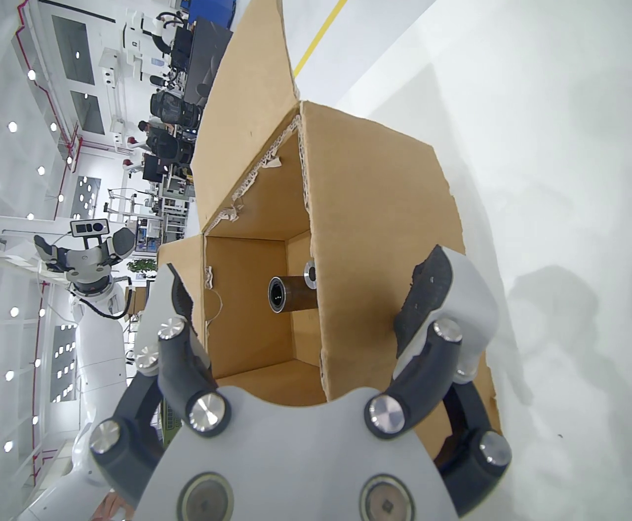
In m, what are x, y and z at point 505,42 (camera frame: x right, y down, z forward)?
(0.166, -0.175, 0.175)

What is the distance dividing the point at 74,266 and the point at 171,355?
1.627ft

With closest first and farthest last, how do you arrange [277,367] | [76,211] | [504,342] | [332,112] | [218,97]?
[332,112] < [504,342] < [218,97] < [277,367] < [76,211]

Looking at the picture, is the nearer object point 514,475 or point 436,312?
point 436,312

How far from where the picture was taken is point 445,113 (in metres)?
0.221

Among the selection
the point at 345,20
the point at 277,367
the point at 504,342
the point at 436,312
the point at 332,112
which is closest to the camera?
the point at 436,312

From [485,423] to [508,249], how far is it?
161 mm

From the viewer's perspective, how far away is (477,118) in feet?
0.645

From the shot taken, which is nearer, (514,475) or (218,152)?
(514,475)

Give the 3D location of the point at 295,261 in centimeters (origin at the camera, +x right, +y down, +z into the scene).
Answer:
(-2.6, 2.1, 43.1)

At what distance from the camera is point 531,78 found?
0.163 metres

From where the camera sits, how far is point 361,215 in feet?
0.451

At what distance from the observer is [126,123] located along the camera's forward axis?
17.085 feet

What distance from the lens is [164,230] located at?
4947mm

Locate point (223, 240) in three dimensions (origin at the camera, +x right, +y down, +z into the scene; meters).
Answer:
(-0.144, -0.017, 0.396)

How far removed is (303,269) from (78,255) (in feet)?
1.338

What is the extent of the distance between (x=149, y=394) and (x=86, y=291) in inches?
21.13

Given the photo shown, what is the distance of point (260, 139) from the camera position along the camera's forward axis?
174mm

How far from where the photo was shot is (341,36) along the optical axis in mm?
1378

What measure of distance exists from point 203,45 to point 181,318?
3.613 meters

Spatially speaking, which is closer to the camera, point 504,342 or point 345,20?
point 504,342

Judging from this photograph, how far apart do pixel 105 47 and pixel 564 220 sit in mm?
7039

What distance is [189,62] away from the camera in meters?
2.511
